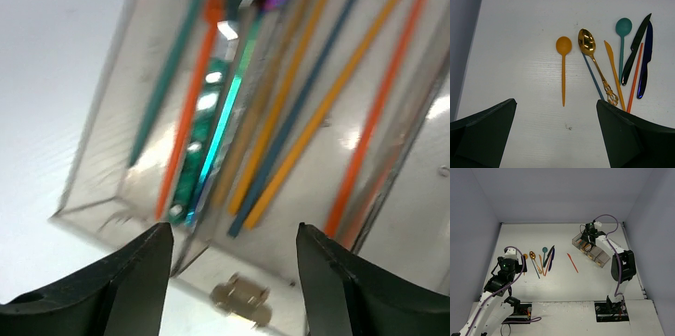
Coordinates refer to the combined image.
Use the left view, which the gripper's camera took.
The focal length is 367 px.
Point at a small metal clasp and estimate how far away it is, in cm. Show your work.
Pixel: (245, 295)
Opposite edges: (216, 286), (271, 310)
Size in pixels = √((271 − 216)² + (310 − 286)²) = 60 px
True size ≈ 3.5 cm
Distance = focal length × true size ÷ size in pixels = 367 × 3.5 ÷ 60 = 21.4 cm
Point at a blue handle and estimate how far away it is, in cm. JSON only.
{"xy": [283, 136], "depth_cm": 23.3}
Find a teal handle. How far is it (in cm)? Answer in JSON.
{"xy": [166, 80], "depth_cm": 24.6}
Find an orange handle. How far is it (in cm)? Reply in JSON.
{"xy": [187, 117], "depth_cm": 24.1}
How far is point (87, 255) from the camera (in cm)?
28.1
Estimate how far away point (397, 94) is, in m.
0.220
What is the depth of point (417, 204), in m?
0.224
